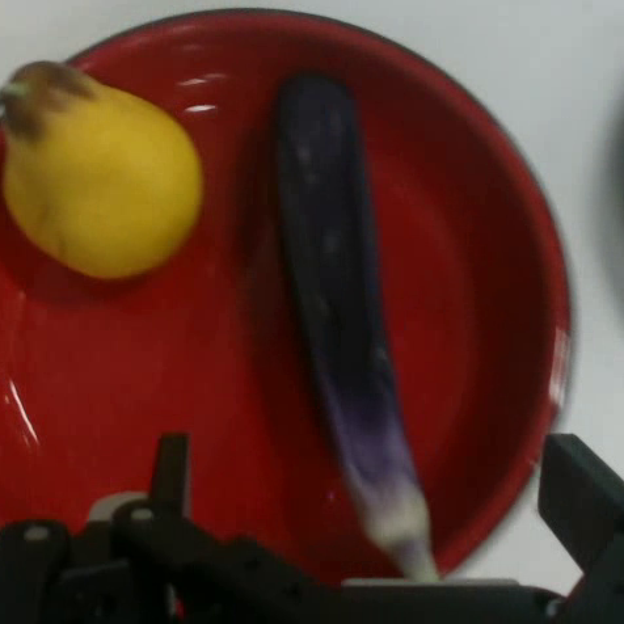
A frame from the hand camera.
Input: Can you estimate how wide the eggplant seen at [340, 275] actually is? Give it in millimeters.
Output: 31 millimeters
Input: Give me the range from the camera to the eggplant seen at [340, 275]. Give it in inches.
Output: 12.3 inches
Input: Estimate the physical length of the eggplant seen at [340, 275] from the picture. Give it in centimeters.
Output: 19.4 centimeters
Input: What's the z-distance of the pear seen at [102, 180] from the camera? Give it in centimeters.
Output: 28.1 centimeters
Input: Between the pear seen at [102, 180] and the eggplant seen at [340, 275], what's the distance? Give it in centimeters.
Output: 9.9 centimeters
